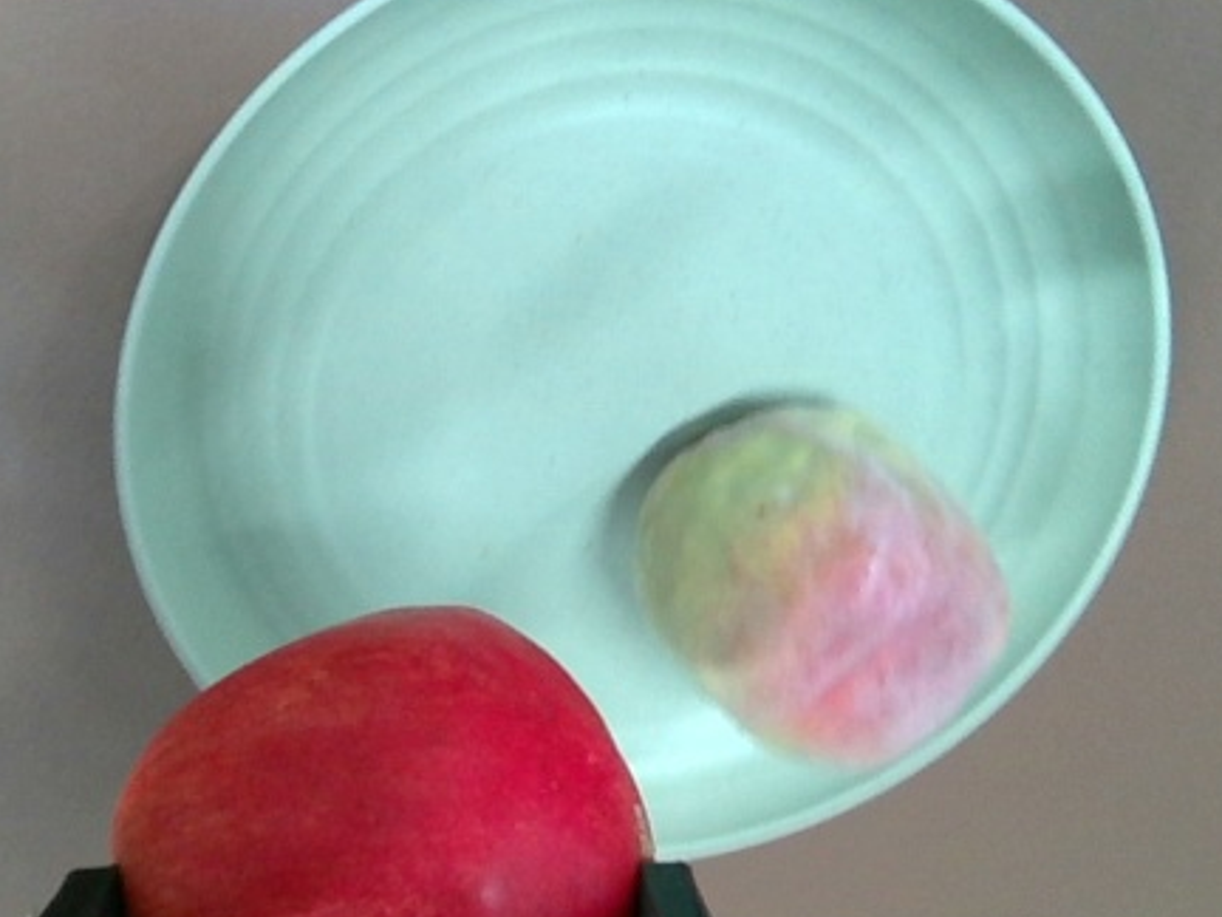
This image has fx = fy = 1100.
Would you mind estimating how wide the yellow-green fruit is?
[1] 67.9 centimeters
[2] 16.4 centimeters
[3] 33.4 centimeters
[4] 8.1 centimeters
[4]
The apple — depth?
[1] 18.8 centimeters
[2] 13.2 centimeters
[2]
I'd like the distance from the camera to the yellow-green fruit.
[1] 22.2 centimeters
[2] 10.9 centimeters
[3] 5.3 centimeters
[1]
